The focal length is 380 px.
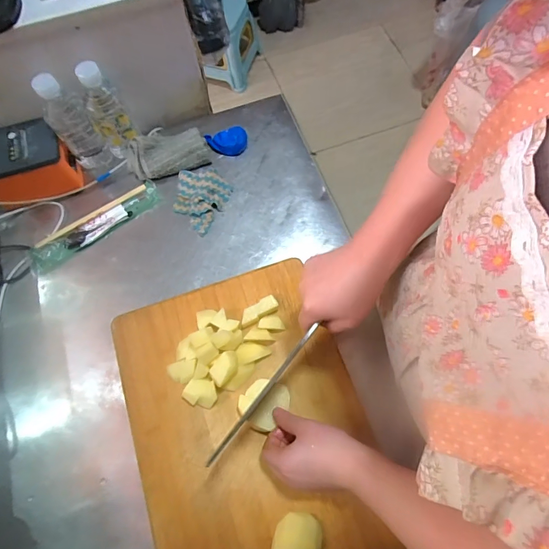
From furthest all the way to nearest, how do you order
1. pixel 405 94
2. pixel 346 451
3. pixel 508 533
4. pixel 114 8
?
pixel 405 94, pixel 114 8, pixel 346 451, pixel 508 533

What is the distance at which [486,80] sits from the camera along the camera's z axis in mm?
201

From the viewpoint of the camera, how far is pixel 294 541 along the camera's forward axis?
0.446m

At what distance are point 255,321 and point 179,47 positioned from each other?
0.433 meters

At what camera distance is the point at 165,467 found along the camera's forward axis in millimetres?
484

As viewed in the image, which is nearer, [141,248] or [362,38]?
[141,248]

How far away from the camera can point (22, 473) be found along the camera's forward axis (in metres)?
0.502

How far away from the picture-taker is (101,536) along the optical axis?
0.486m

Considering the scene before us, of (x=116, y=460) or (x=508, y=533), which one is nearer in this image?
(x=508, y=533)

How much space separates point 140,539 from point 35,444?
7.31 inches

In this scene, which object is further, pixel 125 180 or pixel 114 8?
pixel 125 180

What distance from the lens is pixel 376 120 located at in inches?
64.34

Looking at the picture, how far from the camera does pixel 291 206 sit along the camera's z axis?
0.627 metres

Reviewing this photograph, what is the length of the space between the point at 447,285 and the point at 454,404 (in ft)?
0.291

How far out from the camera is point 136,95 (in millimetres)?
639

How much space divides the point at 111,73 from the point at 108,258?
11.26 inches

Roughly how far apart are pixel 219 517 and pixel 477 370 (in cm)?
38.6

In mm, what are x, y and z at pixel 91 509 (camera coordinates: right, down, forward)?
(-235, 302, 493)

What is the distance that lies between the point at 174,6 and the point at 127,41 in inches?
3.42

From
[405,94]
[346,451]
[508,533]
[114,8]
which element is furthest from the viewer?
[405,94]

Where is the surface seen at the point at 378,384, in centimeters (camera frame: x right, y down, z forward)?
(14.5, 15.3, 53.1)

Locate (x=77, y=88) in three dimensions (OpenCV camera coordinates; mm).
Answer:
(-302, -285, 585)

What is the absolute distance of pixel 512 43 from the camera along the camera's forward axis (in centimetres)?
16.8
